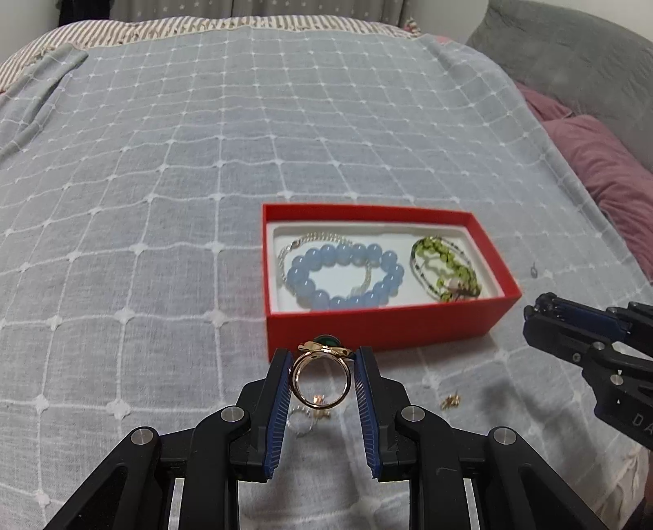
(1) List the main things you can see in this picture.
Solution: Bed, pillows, open box, bracelets, ring, small jewelry, robot grippers
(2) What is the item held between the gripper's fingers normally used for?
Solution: Wearing on a finger as jewelry
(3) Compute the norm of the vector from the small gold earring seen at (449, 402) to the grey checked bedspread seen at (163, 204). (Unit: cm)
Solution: 30.5
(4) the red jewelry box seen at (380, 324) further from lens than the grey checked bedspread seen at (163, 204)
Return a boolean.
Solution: False
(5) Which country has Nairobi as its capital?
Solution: Kenya
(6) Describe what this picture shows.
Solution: A black gripper holds a gold-coloured ring above a bed with a grey checked cover, where an open red box holds several bracelets and a second gripper reaches in from the right.
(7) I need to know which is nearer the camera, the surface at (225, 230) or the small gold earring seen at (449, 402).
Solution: small gold earring seen at (449, 402)
